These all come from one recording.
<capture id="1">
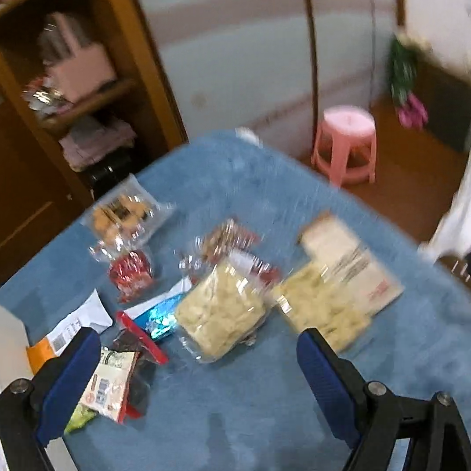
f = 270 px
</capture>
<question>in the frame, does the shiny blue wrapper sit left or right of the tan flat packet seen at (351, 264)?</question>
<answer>left</answer>
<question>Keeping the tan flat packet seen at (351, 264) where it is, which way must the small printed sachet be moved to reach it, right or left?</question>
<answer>right</answer>
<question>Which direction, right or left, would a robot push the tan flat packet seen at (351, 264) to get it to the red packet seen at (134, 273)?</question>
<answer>left</answer>
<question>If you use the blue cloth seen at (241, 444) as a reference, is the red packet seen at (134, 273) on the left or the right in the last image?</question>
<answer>left</answer>
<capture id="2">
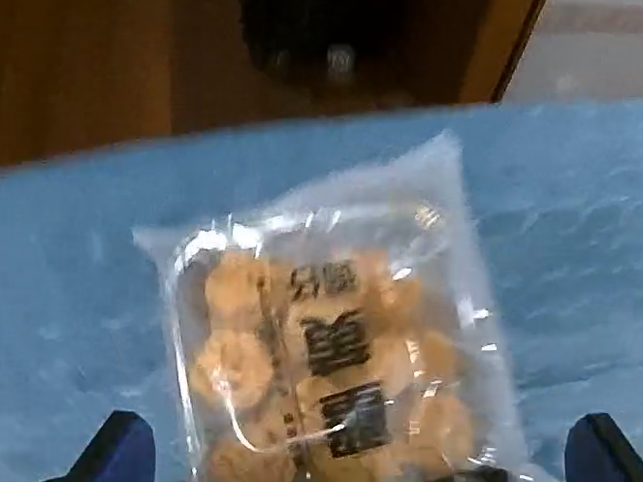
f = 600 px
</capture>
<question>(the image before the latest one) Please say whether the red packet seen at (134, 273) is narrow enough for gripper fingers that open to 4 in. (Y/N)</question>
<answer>Y</answer>
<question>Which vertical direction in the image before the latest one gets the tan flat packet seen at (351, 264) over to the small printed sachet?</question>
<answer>down</answer>
